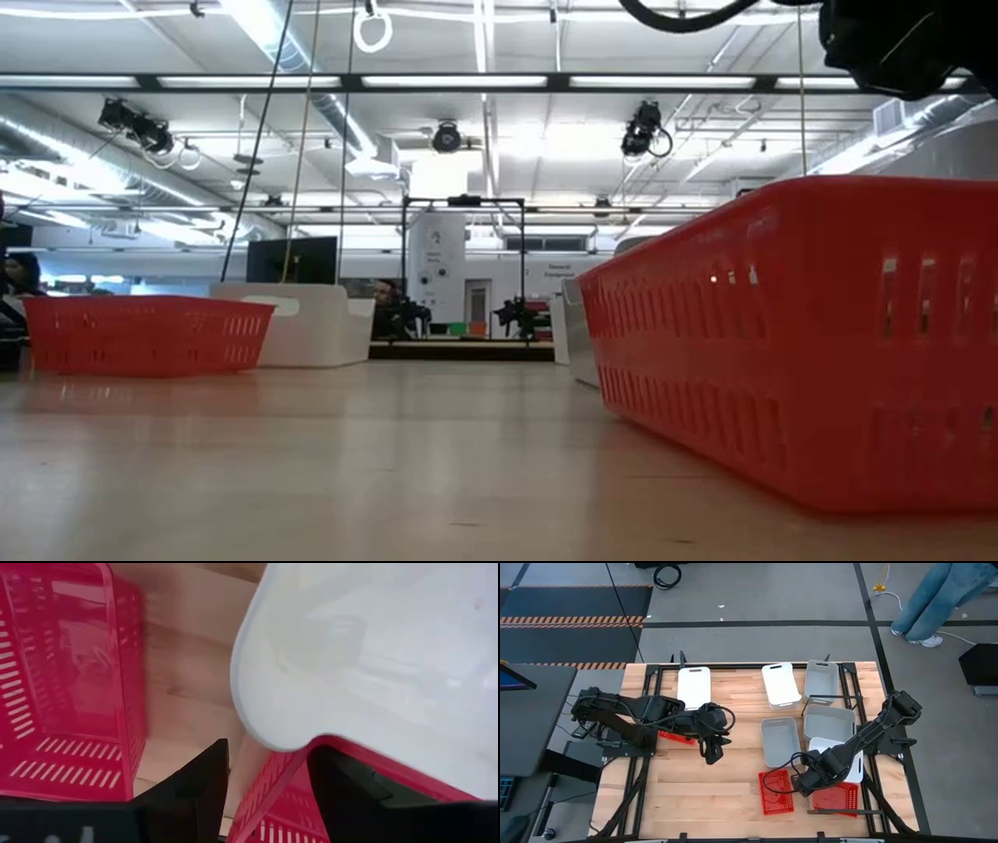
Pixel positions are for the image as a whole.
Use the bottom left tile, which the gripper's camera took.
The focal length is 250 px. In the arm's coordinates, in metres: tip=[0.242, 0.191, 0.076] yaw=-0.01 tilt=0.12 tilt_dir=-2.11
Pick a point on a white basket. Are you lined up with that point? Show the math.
White basket: pixel (373, 664)
Where the gripper would land: (269, 678)
Offset right in the image ≈ 0.072 m
Offset up in the image ≈ 0.014 m
Image right, in the arm's axes = (cos(yaw), sin(yaw)) = (cos(-0.01), sin(-0.01)) = (1.000, -0.010)
Image up, in the arm's axes = (-sin(yaw), cos(yaw)) = (0.010, 1.000)
Move = offset right * image right + offset up * image up = 0.072 * (1.000, -0.010) + 0.014 * (0.010, 1.000) = (0.072, 0.013) m
Goal = tip + move = (0.242, 0.191) + (0.072, 0.013) = (0.314, 0.204) m
Distance to move = sqrt(0.072^2 + 0.013^2) = 0.073 m
Lined up (within 0.02 m)? 0.073 >= 0.02, so no
